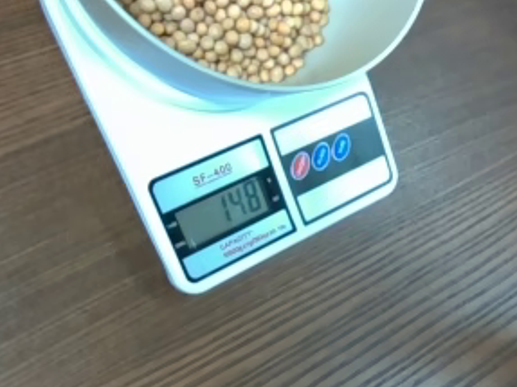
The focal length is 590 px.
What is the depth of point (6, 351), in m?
0.272
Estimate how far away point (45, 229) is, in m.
0.280
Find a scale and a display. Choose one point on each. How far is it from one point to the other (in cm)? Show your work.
Scale: at (247, 171), depth ≈ 30.3 cm
Display: at (236, 206), depth ≈ 30.2 cm
Gap across the image ≈ 1.9 cm
Depth gap = 30.3 - 30.2 = 0.1 cm
Distance = √(gap across the image² + depth gap²) = √(1.9² + 0.1²) = 1.9 cm
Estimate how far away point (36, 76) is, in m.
0.280
